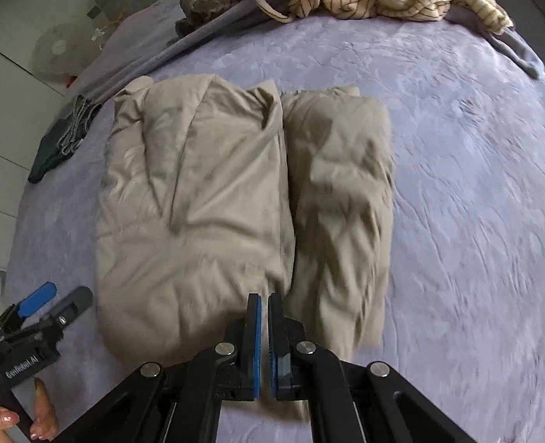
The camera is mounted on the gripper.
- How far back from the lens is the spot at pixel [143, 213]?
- ~0.152 m
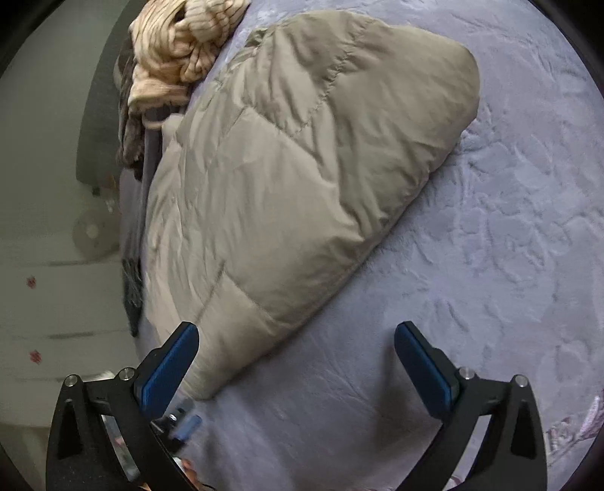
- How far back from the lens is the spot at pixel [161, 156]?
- ~0.536 m
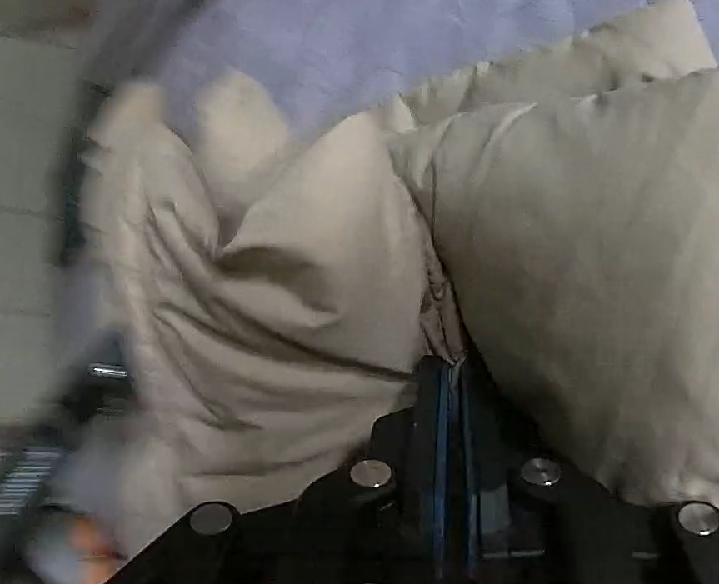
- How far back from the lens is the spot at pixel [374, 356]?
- ~0.114 m
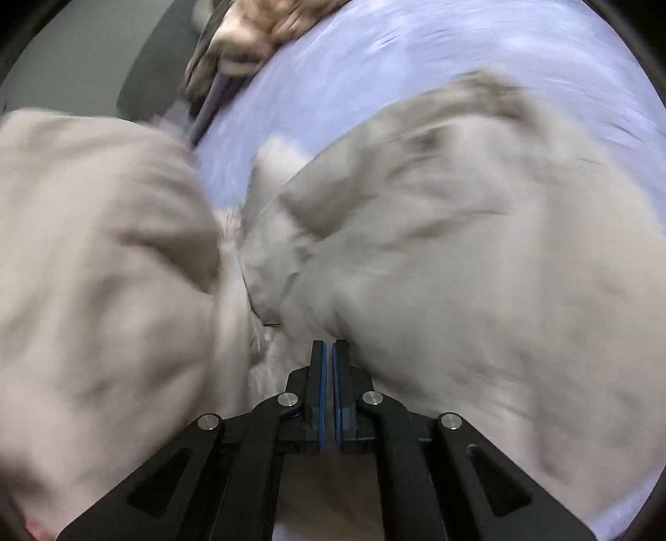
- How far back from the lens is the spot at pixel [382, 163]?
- ~0.119 m
